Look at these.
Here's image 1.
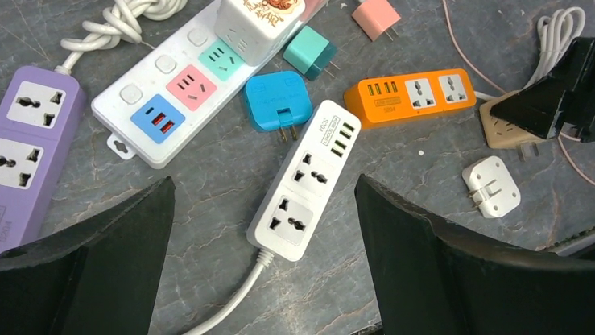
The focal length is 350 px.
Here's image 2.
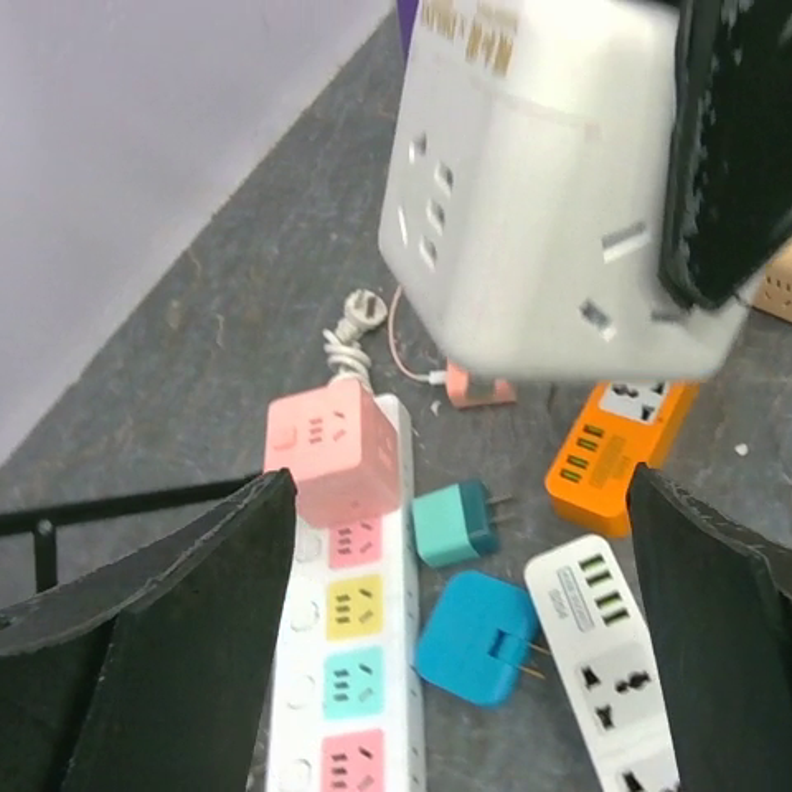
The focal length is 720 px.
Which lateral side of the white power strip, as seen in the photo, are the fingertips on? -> left
